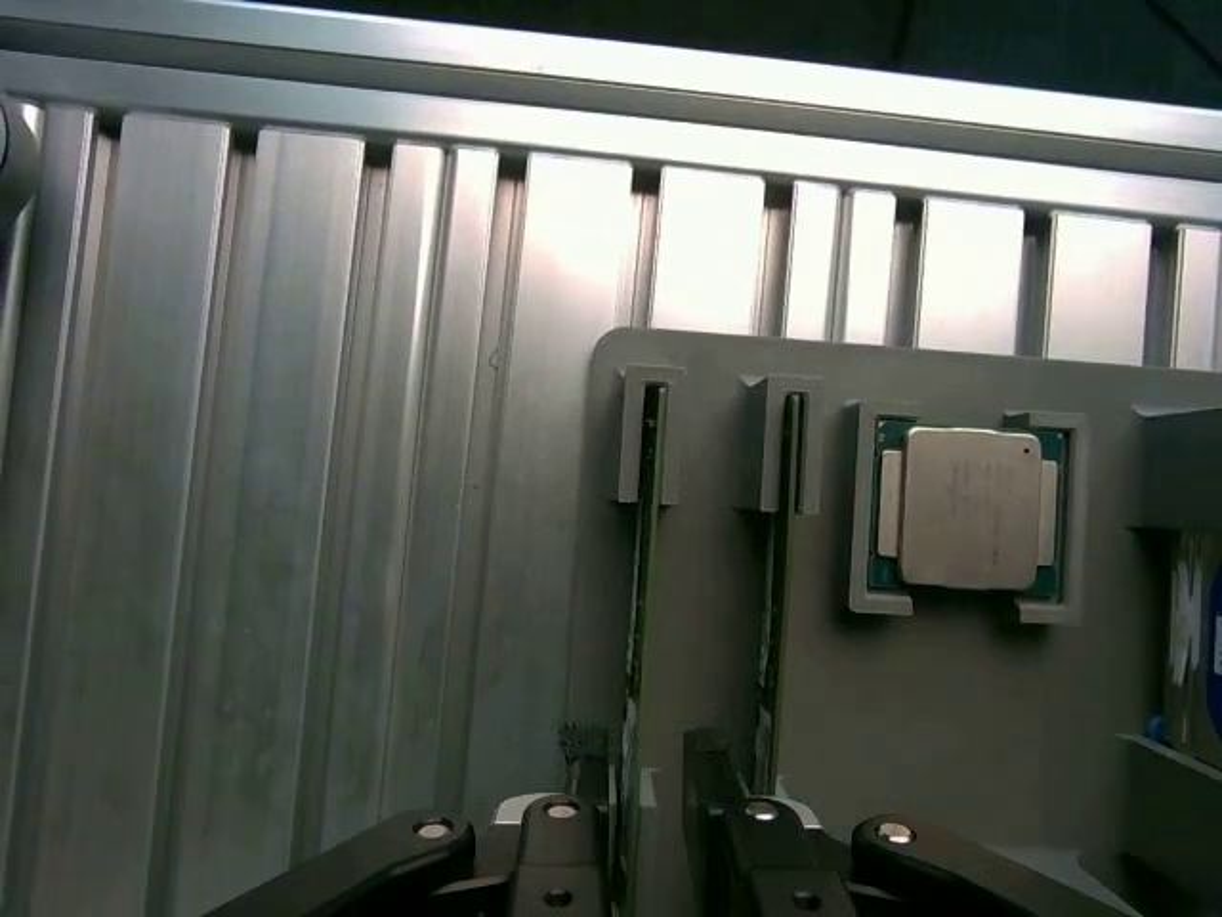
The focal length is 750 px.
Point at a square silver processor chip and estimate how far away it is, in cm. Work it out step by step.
Position in the image: (969, 530)
Opposite edges: (967, 589), (974, 431)
Apparent size = √((974 - 967)² + (589 - 431)²) = 158 px
Actual size ≈ 4.2 cm
Distance from the camera = focal length · actual size / apparent size = 750 · 4.2 / 158 = 19.9 cm
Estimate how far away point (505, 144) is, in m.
0.22
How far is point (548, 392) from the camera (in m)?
0.22
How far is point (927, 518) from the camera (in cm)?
20.0
